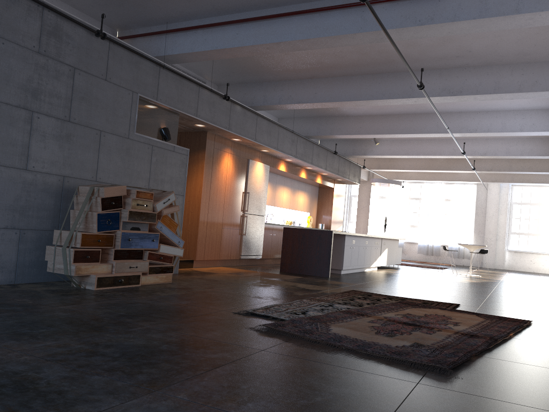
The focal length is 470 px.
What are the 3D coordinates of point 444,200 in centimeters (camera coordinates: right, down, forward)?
(699, -72, 2220)

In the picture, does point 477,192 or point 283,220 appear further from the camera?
point 477,192

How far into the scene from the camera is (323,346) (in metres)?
3.68

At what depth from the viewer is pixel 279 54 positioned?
8.40 meters

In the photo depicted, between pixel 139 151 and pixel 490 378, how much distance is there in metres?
5.78

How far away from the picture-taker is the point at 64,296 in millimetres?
4956

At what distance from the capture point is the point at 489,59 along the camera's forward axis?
7824 mm

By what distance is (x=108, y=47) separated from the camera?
6514mm

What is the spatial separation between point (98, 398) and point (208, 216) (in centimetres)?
745

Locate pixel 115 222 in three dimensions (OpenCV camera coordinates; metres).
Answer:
(-2.24, 0.07, 5.93)

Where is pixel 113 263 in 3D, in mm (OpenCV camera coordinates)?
(-2236, 578, 5874)

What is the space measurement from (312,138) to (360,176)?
4036 mm

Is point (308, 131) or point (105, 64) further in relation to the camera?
point (308, 131)

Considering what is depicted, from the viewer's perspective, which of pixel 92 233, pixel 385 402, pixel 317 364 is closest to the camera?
pixel 385 402

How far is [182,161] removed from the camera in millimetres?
8039

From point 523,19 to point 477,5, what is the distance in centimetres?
53

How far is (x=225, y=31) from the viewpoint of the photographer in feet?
22.9

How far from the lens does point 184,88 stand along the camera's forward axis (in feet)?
26.2

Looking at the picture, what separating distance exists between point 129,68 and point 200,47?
1095 mm

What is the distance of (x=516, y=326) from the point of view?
5.18m

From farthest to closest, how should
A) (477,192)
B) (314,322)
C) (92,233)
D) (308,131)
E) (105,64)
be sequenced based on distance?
(477,192), (308,131), (105,64), (92,233), (314,322)

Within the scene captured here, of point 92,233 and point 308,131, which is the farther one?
point 308,131

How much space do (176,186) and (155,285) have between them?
2.10 m
